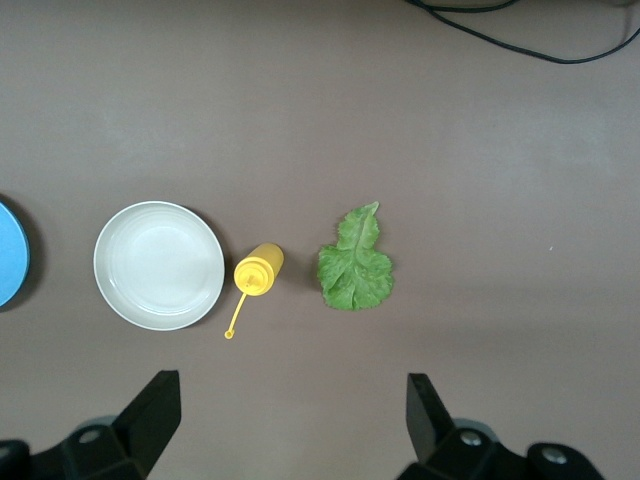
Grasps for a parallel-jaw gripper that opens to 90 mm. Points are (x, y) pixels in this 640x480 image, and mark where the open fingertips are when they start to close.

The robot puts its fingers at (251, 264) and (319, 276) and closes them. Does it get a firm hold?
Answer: No

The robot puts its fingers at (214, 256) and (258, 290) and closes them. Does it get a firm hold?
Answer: No

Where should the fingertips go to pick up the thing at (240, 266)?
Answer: [[233, 257], [277, 291]]

